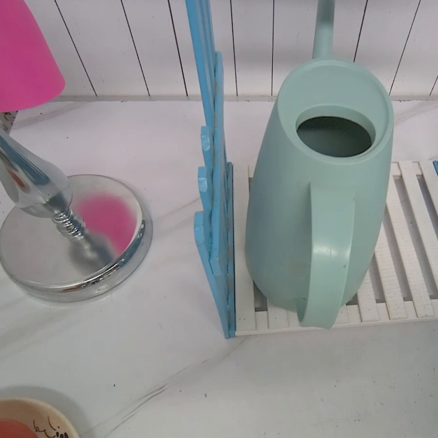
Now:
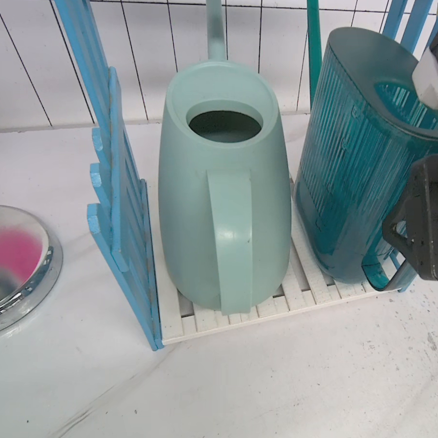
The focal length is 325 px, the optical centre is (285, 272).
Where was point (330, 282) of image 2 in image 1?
[407, 297]
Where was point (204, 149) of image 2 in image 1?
[310, 161]
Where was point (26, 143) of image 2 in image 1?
[126, 113]
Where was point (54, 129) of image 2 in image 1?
[152, 100]
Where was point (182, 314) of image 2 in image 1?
[256, 308]
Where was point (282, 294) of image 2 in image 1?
[356, 302]
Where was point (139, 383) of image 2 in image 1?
[210, 368]
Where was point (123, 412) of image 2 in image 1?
[194, 393]
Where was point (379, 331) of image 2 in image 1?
out of view
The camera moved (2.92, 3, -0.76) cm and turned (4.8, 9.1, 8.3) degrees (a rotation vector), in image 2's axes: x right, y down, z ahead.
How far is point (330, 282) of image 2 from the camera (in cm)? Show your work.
Match in image 1: (407, 297)
Lens distortion: small
With the camera's turn undone = (407, 297) rotated by (-4.8, -9.1, -8.3) degrees = (356, 309)
Parallax in y = 309 - 282 = 27 px
Pixels from centre = 309 - 272 = 37 px
Depth = (focal length * move down - pixels from centre * move ahead) / parallax = (325 * 3 - 37 * (-0.76)) / 27 = (975 - (-28.12)) / 27 = 1003.12 / 27 = 37.2 cm
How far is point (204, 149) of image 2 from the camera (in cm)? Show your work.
Match in image 1: (310, 161)
Lens distortion: small, but non-square pixels can throw off triangulation
Depth by eye ≈ 21.1 cm
